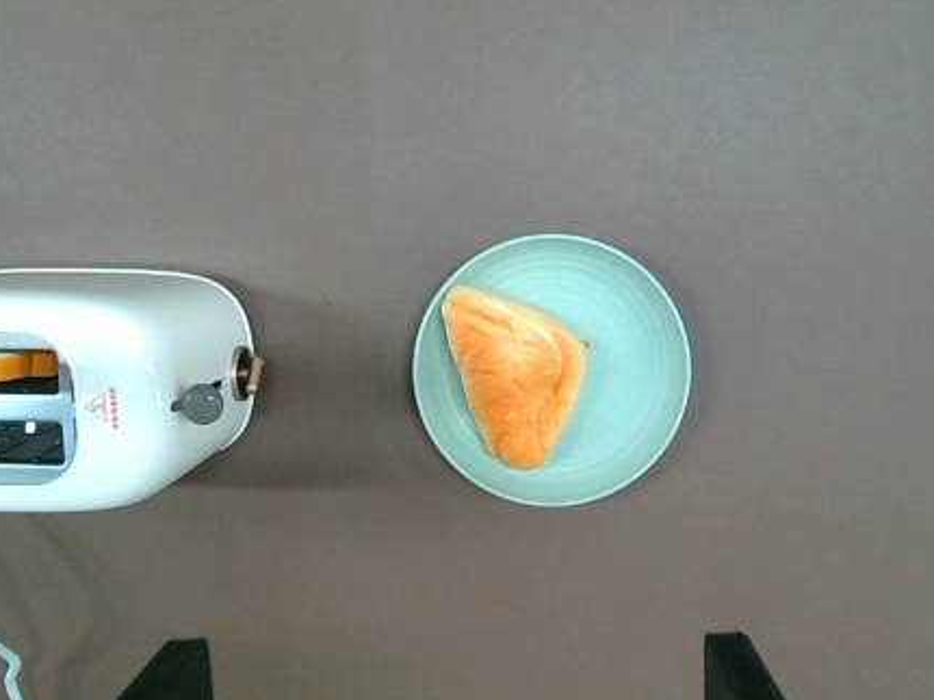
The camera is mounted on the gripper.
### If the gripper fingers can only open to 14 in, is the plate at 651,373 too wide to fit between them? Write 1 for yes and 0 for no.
0

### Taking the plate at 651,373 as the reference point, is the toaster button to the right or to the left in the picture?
left

